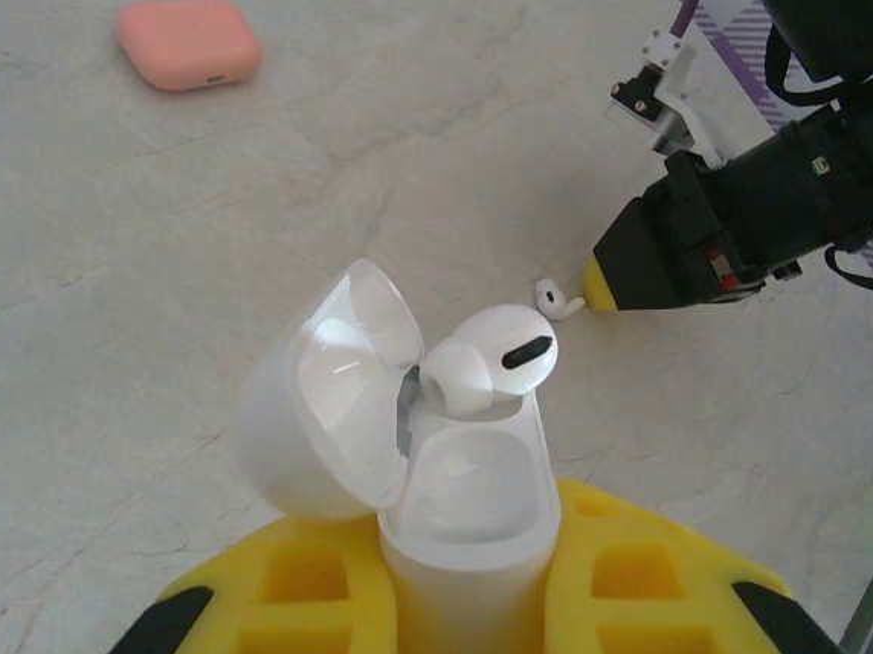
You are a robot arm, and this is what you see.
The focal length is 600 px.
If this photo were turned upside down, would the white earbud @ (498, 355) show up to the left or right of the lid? left
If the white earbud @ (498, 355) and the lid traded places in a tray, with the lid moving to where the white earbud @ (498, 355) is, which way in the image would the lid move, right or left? right
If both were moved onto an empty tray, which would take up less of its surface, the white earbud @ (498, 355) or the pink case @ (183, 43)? the white earbud
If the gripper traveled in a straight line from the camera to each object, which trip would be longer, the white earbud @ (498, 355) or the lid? the white earbud
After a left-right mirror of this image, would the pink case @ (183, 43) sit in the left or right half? right
